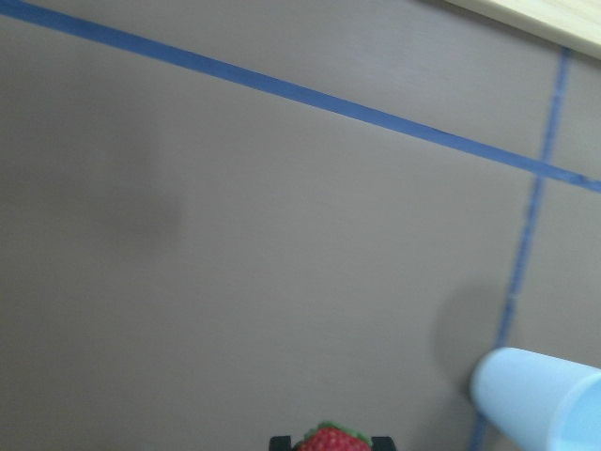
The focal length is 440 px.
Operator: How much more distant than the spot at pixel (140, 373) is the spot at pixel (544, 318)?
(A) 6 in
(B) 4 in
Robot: B
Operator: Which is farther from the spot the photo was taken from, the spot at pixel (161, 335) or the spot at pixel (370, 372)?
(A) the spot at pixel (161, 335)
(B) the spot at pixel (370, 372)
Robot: B
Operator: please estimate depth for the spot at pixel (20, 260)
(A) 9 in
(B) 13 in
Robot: A
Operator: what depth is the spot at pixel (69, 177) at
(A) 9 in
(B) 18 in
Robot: A
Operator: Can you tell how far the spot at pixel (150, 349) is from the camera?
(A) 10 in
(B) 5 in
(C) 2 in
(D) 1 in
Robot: A
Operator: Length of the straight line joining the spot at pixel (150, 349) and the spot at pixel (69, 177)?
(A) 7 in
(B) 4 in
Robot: B
